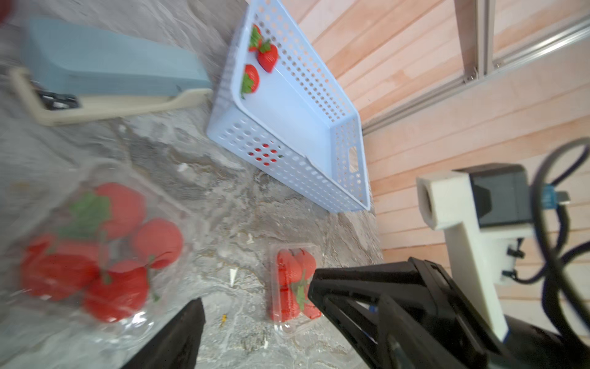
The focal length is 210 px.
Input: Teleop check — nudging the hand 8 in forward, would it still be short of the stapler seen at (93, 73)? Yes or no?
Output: no
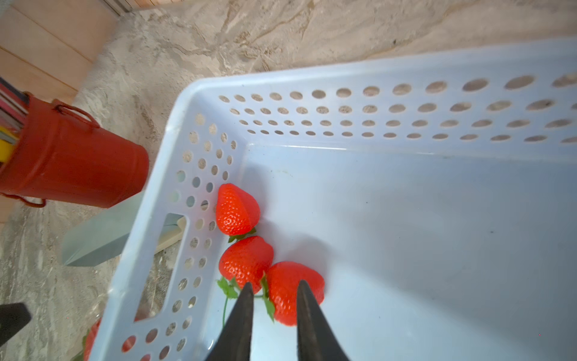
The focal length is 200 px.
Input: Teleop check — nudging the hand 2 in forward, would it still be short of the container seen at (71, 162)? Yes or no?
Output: yes
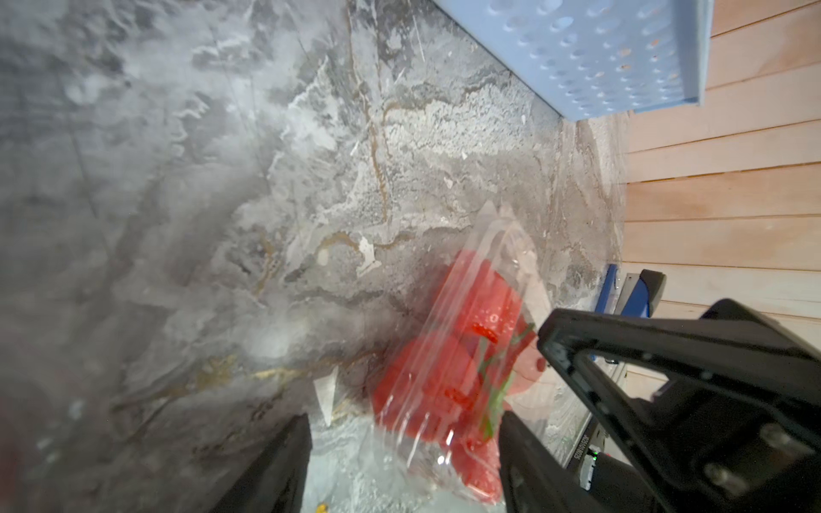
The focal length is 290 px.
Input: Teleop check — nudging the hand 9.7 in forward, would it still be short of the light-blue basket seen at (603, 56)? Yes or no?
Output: no
